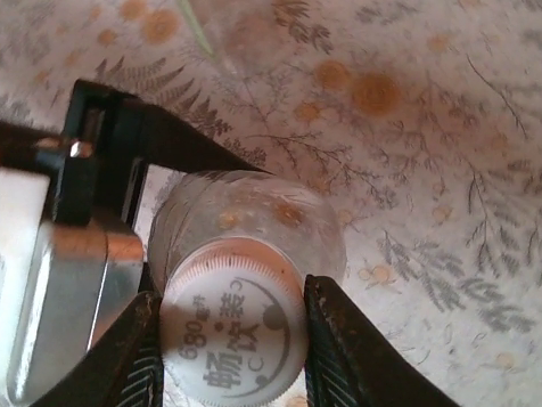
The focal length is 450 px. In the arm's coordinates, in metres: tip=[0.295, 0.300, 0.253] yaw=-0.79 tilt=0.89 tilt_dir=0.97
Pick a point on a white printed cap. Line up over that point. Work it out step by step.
White printed cap: pixel (226, 317)
Going straight down, the gripper lands at: (308, 330)
Offset right in the picture ≈ 0.003 m
Offset up in the picture ≈ -0.003 m
Picture right, in the arm's axes = (cos(yaw), sin(yaw)) = (cos(-0.79), sin(-0.79)) = (0.704, -0.710)
Picture up, in the arm's axes = (-sin(yaw), cos(yaw)) = (0.710, 0.704)
Move = offset right × picture right + offset up × picture up = 0.003 × (0.704, -0.710) + (-0.003) × (0.710, 0.704) = (0.000, -0.004) m
Target = tip + move = (0.295, 0.300) + (0.000, -0.004) = (0.295, 0.296) m
Distance to move = √(0.000² + (-0.004)²) = 0.004 m
Already lined up (within 0.02 m)? 0.004 < 0.02, so yes
